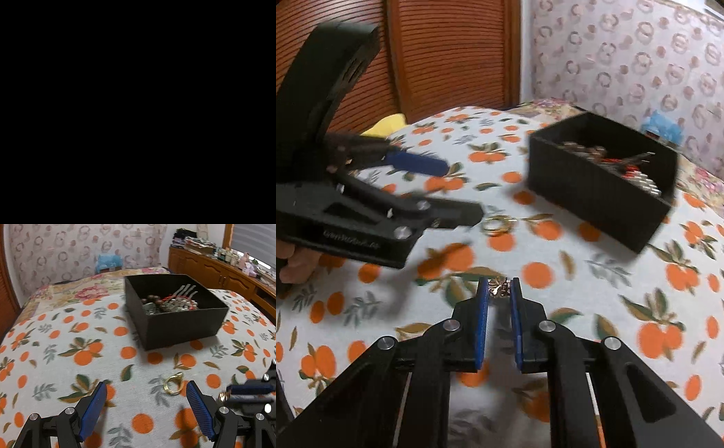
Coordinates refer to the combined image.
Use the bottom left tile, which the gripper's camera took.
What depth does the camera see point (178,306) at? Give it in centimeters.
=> about 21.8 centimeters
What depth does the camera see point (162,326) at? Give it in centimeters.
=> about 15.1 centimeters
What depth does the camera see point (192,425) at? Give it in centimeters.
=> about 10.6 centimeters
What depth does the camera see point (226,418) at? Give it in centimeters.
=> about 5.6 centimeters
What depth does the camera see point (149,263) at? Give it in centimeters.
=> about 193.0 centimeters
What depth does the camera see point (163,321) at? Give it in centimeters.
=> about 14.6 centimeters
